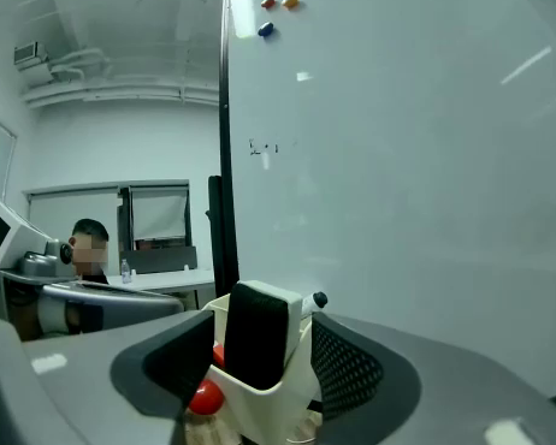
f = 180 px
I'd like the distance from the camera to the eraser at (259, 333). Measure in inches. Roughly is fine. 5 in
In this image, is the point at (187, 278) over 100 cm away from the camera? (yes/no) yes
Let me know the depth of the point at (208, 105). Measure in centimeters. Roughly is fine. 204 cm
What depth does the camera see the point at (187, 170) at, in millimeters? 1949 mm
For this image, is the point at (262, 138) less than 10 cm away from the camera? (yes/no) no
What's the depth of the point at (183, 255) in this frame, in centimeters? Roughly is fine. 180 cm
